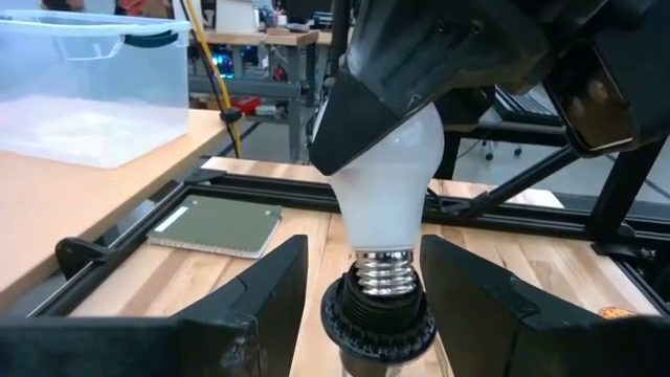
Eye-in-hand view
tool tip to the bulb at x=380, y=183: 3cm
